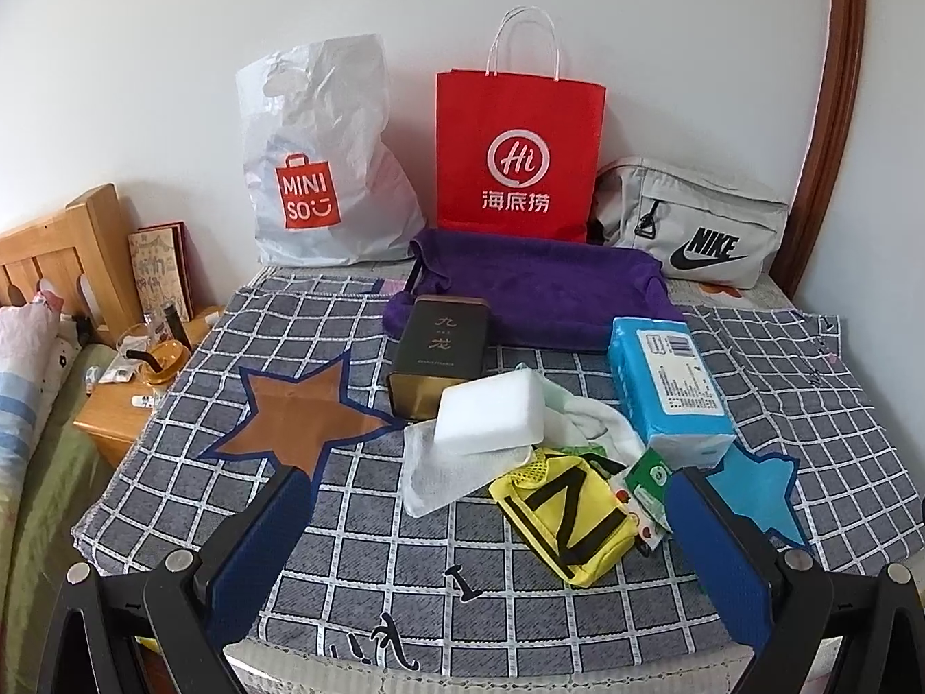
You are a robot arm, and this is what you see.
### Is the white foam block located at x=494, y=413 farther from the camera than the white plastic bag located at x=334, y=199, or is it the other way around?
white plastic bag

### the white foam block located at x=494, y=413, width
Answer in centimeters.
5.5

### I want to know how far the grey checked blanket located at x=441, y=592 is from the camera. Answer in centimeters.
26.1

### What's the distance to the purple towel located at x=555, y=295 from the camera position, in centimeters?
55.6

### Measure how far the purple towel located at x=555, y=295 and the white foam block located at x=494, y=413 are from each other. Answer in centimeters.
29.4

